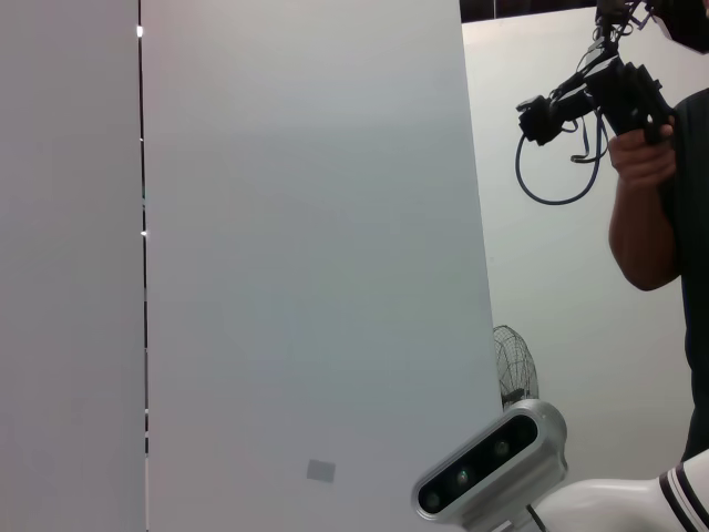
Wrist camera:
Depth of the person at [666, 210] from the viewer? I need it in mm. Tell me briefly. Looks like 798 millimeters.
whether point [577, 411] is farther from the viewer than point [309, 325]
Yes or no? Yes.
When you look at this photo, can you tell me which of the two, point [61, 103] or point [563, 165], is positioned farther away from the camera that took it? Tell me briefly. Point [563, 165] is the more distant one.
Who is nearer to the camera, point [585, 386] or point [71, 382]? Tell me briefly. Going with point [71, 382].
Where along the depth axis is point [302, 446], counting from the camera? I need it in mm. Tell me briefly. 769 millimeters.
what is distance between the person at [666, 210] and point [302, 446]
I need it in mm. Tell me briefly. roughly 504 millimeters
